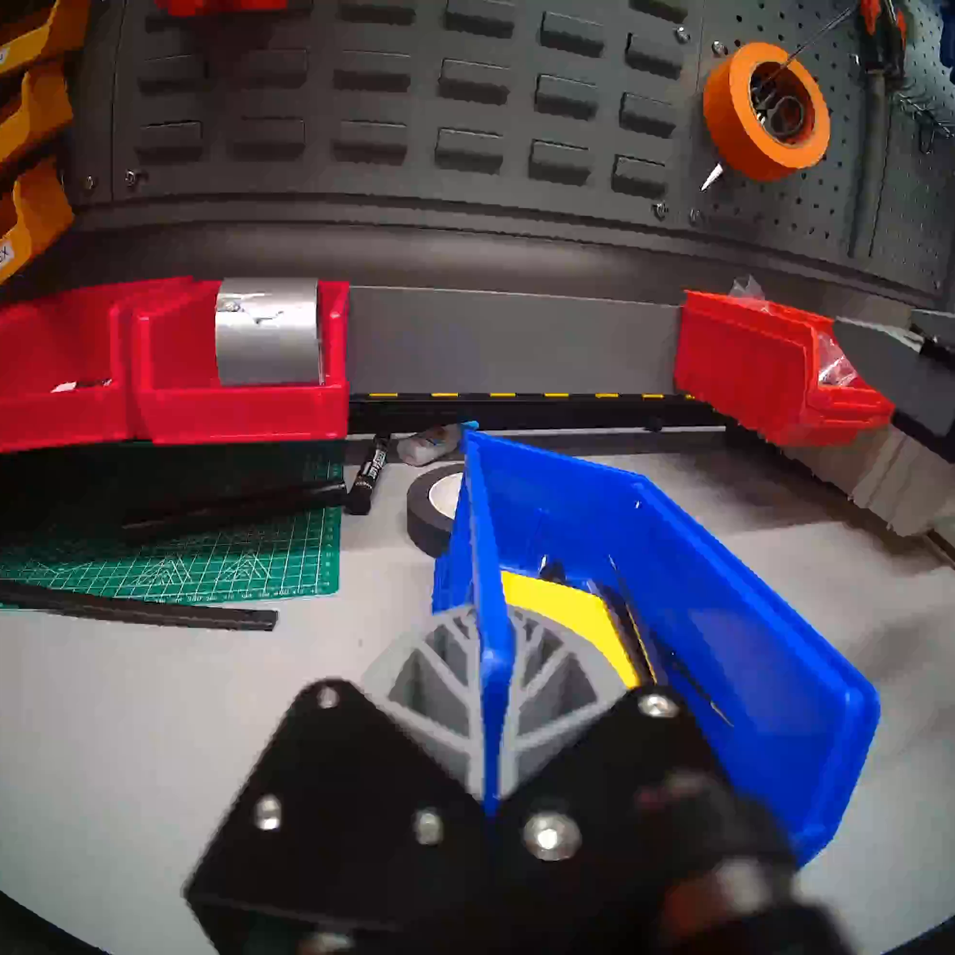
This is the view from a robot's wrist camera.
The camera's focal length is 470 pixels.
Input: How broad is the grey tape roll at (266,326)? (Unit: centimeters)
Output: 5.0
